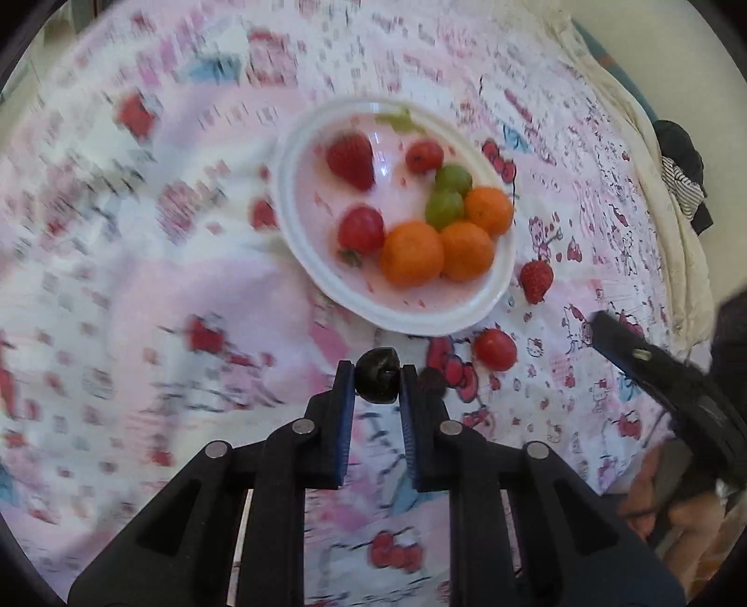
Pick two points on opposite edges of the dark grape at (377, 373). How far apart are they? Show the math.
Physical size ≈ 2.3 cm
Edge pixels: (377, 348), (377, 404)
Size in the image = 404 - 348 = 56 px
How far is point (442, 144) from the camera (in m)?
0.229
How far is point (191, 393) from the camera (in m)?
0.125
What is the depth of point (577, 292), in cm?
26.6
